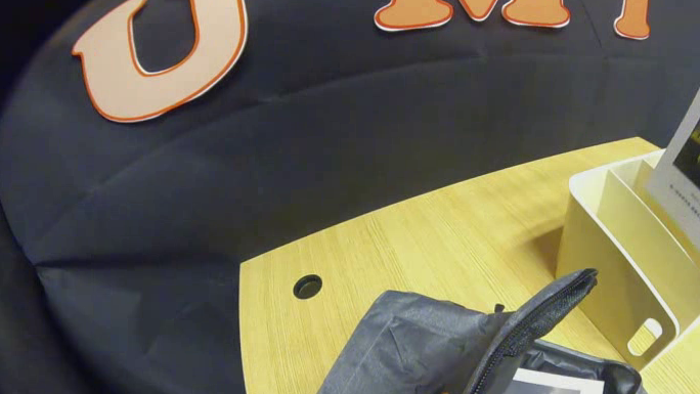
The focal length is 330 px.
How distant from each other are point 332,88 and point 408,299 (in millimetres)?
389

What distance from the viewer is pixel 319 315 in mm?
518

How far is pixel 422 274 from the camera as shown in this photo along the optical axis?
1.717ft

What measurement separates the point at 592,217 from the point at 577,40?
1.634 ft

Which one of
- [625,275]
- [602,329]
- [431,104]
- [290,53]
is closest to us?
[625,275]

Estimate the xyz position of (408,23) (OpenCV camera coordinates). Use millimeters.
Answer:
(62, -315, 444)

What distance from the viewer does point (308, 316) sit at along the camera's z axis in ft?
1.719

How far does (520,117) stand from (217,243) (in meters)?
0.694

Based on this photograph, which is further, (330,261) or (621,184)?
(330,261)

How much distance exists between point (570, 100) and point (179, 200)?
842 millimetres

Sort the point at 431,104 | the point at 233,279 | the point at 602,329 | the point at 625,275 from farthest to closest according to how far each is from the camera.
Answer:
the point at 233,279, the point at 431,104, the point at 602,329, the point at 625,275

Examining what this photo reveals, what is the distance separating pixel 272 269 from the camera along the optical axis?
2.148 feet

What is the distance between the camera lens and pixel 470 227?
58.3 cm

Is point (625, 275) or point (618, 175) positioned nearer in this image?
point (625, 275)

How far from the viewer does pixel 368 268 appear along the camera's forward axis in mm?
572

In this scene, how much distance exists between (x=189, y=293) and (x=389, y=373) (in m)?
0.554

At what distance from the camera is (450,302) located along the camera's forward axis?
426 millimetres

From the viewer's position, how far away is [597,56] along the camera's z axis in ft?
1.733

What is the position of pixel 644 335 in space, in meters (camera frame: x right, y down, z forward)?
(0.410, 0.207, 0.282)

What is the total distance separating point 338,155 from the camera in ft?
1.941

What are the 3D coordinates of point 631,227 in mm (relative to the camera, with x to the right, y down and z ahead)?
(375, 26, 321)

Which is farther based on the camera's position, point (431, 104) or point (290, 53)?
point (431, 104)

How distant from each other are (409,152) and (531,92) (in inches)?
11.58
